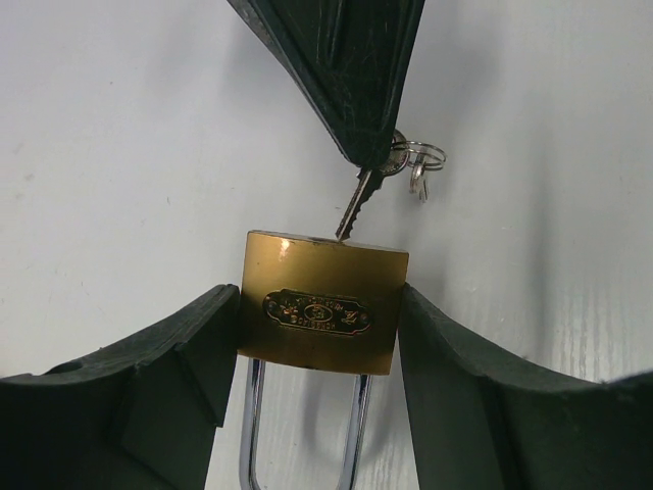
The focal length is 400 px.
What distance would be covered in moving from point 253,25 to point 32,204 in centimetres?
24.4

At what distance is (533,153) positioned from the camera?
191 millimetres

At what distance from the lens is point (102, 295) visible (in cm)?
25.2

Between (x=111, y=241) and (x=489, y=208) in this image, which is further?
(x=111, y=241)

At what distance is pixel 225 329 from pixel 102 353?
48 mm

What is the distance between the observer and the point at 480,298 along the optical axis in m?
0.185

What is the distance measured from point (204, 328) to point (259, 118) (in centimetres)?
16.7

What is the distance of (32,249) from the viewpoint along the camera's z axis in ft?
0.917

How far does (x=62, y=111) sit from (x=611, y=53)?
35.2cm

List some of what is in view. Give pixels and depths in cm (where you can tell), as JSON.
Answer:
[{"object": "brass padlock", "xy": [321, 311], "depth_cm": 13.6}, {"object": "key ring", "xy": [420, 158]}, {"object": "shackle", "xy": [251, 429]}]

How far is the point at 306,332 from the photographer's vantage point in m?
0.137

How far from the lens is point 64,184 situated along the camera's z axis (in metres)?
0.283

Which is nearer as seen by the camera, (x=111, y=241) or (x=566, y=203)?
(x=566, y=203)

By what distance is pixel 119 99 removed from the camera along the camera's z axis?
283 millimetres

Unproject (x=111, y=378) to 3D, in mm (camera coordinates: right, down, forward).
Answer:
(-35, 21, 66)

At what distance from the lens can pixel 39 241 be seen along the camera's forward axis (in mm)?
279

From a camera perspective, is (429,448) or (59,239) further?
(59,239)

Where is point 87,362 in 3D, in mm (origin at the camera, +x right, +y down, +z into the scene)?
(-46, 22, 78)
